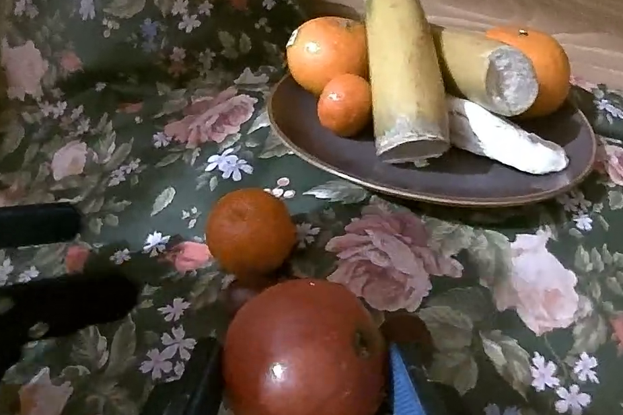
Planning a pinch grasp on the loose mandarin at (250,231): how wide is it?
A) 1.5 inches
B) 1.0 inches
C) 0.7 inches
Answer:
A
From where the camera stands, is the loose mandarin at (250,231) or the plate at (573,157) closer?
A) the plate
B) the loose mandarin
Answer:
B
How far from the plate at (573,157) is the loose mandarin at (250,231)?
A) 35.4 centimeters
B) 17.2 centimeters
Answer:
B
